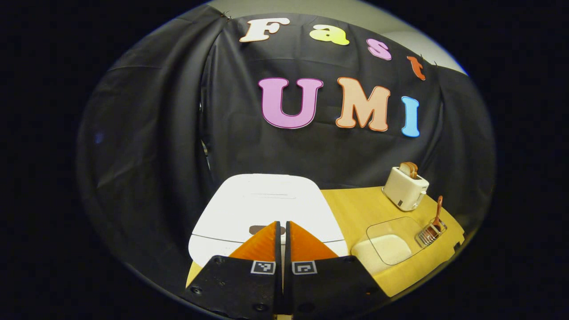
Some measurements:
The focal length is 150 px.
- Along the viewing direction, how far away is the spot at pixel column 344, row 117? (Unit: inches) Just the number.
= 23.8
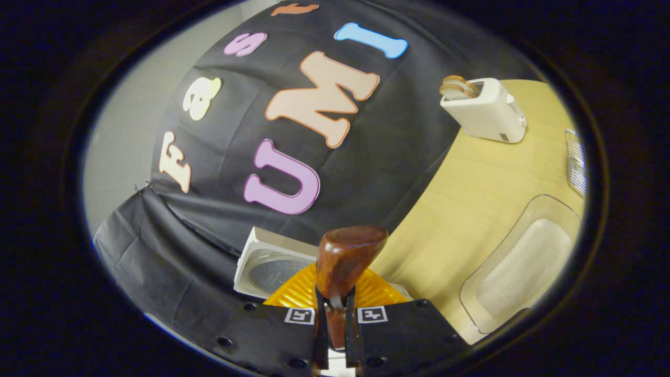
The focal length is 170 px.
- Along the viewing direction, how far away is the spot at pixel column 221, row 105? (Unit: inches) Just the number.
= 18.2
